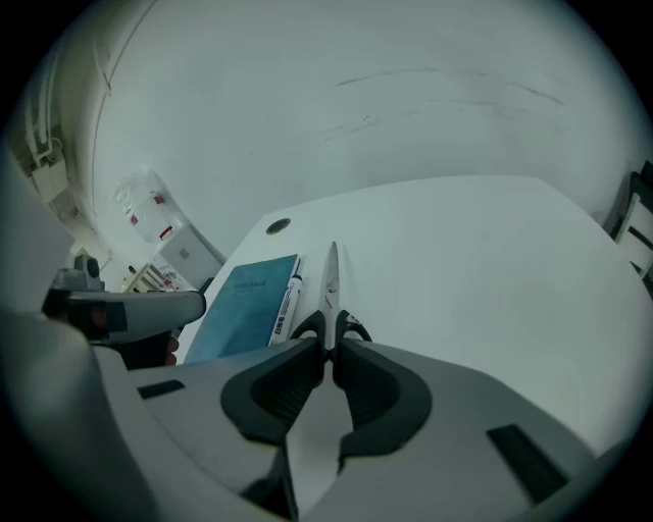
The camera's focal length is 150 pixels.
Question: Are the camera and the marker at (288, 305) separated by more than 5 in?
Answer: yep

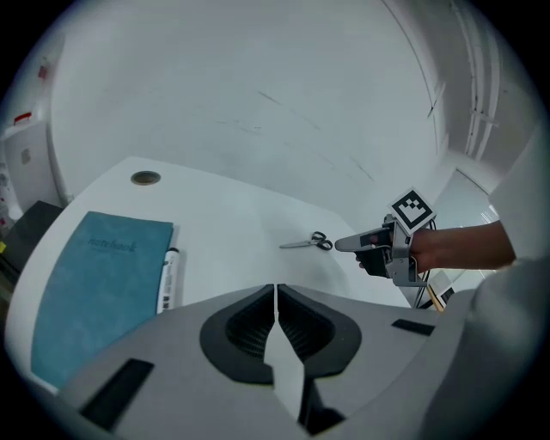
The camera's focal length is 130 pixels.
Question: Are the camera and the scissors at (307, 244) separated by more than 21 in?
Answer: nope

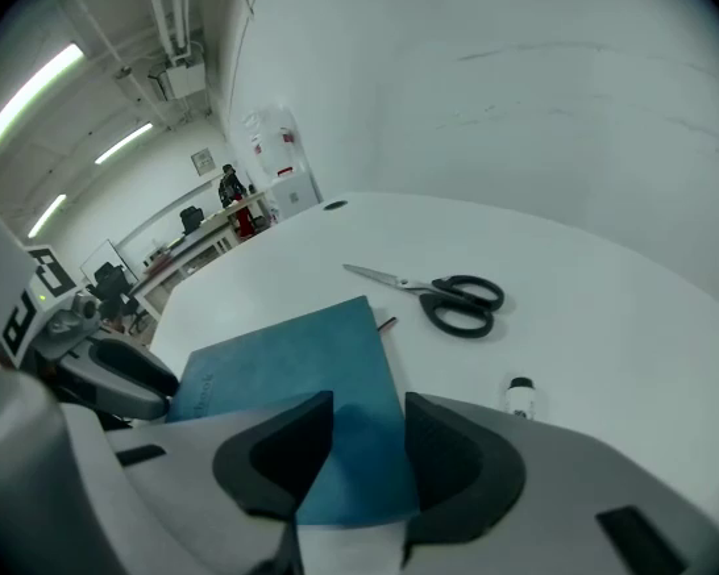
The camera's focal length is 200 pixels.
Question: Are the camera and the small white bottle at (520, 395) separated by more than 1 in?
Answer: yep

